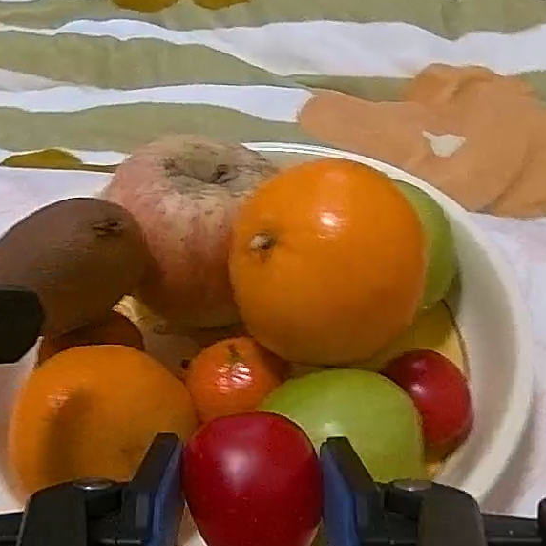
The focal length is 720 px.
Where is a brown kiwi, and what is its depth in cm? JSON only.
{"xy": [70, 257], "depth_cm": 20.0}
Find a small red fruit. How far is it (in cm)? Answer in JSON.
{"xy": [432, 386], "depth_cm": 21.8}
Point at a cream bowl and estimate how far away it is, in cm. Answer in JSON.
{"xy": [509, 328], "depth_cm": 23.1}
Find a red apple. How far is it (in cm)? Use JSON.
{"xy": [251, 491], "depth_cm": 12.8}
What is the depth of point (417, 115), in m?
0.665
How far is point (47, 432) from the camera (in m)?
0.197
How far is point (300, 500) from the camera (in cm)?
12.9
